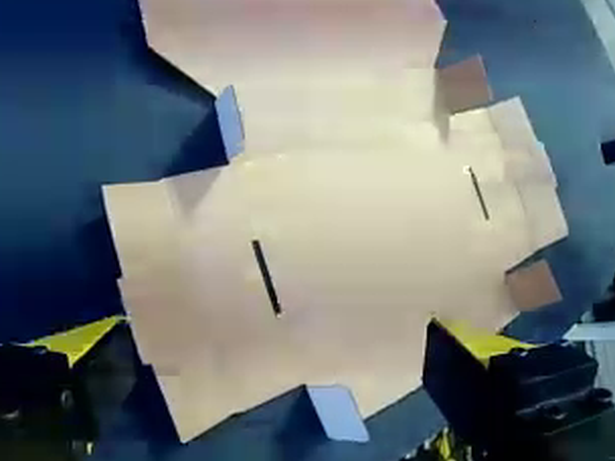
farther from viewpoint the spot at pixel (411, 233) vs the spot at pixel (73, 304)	spot at pixel (411, 233)
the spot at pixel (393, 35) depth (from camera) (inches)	12
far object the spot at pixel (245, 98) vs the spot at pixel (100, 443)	spot at pixel (245, 98)
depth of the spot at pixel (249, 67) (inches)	10
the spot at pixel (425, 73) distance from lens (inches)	13
